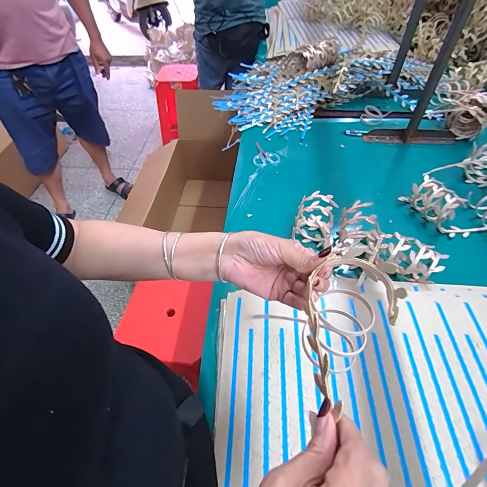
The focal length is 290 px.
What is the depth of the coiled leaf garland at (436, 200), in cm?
61.9
